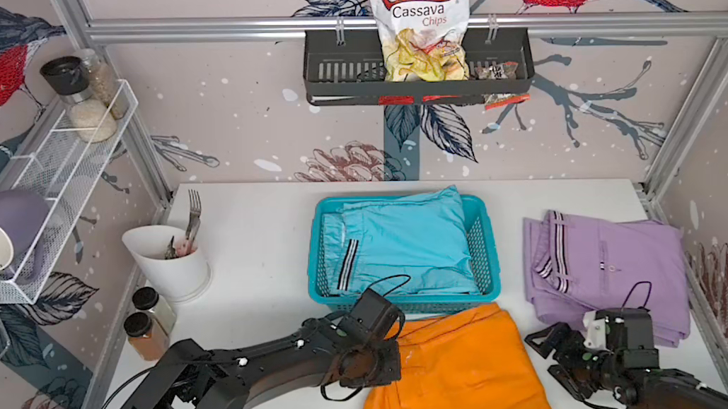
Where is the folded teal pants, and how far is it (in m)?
(415, 243), 1.031 m
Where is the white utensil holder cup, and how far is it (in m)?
(185, 277), 0.990 m
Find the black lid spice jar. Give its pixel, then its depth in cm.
(68, 75), 79.5 cm
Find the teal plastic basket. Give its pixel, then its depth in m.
(483, 253), 0.994 m
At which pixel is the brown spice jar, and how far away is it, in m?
(148, 338), 0.915 m
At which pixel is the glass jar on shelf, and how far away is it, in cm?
(102, 83), 86.6 cm
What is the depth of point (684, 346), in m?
0.966
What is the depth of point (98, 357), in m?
1.010
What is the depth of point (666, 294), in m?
1.033
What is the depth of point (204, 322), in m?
1.013
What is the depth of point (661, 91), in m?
1.106
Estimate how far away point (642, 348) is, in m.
0.727
